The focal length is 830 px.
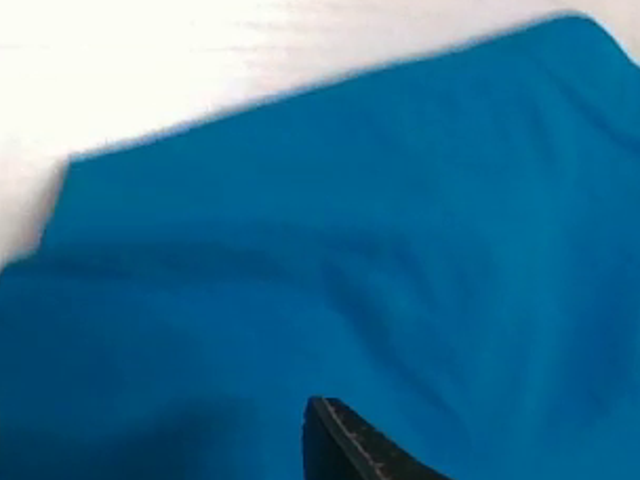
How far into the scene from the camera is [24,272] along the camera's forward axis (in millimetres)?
172

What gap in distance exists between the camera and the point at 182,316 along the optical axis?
186 millimetres

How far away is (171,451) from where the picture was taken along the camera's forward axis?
187 millimetres

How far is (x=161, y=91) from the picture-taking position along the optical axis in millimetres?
185

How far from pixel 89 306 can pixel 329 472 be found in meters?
0.077

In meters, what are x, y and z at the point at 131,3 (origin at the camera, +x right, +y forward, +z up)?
(-0.041, 0.182, 0.052)

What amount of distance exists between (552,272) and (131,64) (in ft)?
0.396

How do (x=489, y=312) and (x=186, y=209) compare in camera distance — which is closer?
(x=186, y=209)

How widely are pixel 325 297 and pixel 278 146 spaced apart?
37 mm

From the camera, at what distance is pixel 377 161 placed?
20.6 centimetres

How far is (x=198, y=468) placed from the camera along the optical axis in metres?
0.190

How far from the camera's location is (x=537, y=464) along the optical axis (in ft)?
0.760

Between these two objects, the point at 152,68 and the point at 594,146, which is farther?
the point at 594,146

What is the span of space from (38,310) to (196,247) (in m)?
0.038

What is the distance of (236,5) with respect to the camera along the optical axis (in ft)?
0.631

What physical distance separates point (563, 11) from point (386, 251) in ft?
0.259

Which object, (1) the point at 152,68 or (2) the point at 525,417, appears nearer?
(1) the point at 152,68

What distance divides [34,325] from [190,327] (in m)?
0.035

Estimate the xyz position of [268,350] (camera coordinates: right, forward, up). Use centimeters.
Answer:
(-1.2, 19.6, -2.6)

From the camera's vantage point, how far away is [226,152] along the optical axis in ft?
0.623

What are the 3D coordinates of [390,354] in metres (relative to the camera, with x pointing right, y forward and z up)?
(0.017, 0.209, -0.029)
